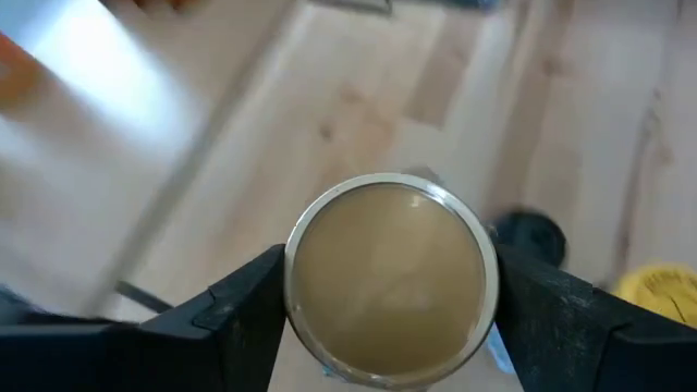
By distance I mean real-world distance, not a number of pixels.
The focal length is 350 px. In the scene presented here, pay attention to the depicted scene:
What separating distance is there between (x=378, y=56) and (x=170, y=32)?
0.221 meters

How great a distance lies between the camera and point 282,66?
0.415 metres

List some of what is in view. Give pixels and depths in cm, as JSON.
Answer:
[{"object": "tan-lid jar", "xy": [389, 279], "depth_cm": 9.7}]

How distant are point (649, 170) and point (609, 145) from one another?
0.124 ft

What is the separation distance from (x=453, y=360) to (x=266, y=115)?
351 millimetres

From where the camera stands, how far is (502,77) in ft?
1.201

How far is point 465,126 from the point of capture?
1.148 feet

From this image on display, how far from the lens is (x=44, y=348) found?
35 mm

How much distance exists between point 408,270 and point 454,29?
15.14 inches

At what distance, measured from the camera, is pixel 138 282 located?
0.333 metres

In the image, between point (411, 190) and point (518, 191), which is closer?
point (411, 190)

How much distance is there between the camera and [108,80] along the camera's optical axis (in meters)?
0.241

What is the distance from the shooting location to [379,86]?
1.259 ft

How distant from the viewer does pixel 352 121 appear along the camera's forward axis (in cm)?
37.1

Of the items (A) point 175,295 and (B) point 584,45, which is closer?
(A) point 175,295

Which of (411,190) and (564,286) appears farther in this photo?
(411,190)

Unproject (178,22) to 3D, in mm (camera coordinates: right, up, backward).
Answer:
(-127, 130, -257)

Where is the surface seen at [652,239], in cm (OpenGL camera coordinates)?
(24.8, -3.3, -28.6)
